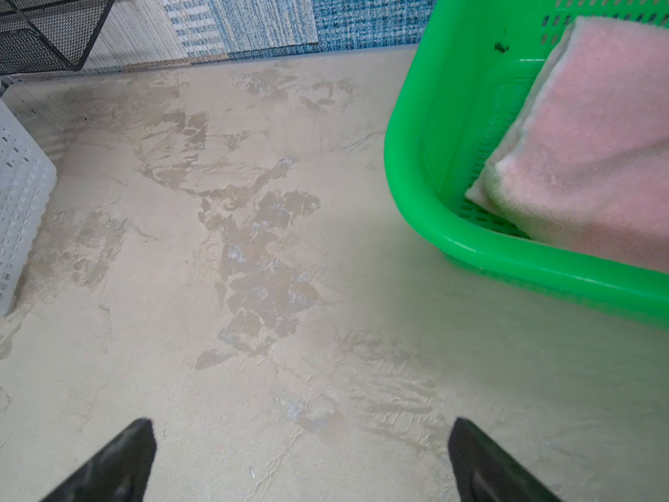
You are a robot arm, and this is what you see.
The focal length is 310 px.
The green basket at (490, 40) sits 320 mm from the gripper's fingertips.
The pink towel at (614, 171) sits 235 mm from the gripper's fingertips.
